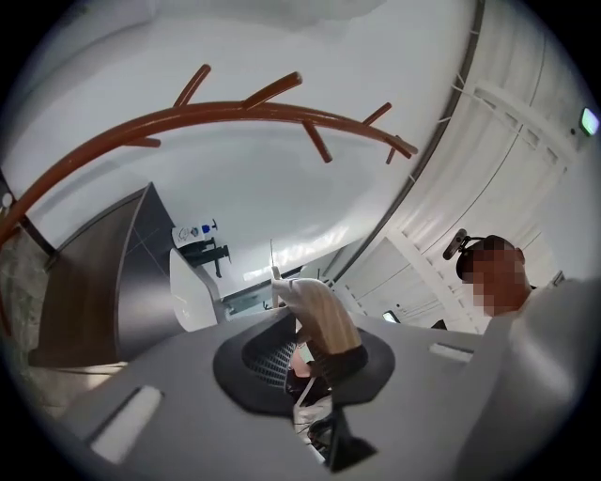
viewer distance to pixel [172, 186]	14.4 in
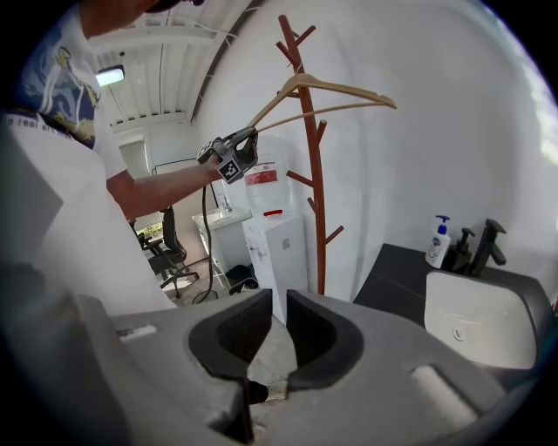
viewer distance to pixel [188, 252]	78.6 in
